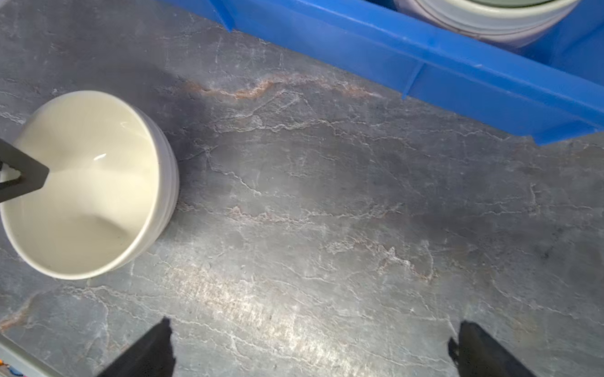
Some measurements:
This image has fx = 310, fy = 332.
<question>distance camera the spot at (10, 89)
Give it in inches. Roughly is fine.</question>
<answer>About 12in.</answer>
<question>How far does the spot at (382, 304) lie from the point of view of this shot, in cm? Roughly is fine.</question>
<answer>About 23cm.</answer>
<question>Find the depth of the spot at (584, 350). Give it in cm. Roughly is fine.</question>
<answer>About 21cm.</answer>
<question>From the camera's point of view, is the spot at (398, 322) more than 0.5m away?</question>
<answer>No.</answer>
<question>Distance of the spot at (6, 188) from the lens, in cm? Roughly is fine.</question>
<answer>About 20cm.</answer>
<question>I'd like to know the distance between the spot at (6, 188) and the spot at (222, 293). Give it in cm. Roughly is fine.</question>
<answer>About 15cm.</answer>
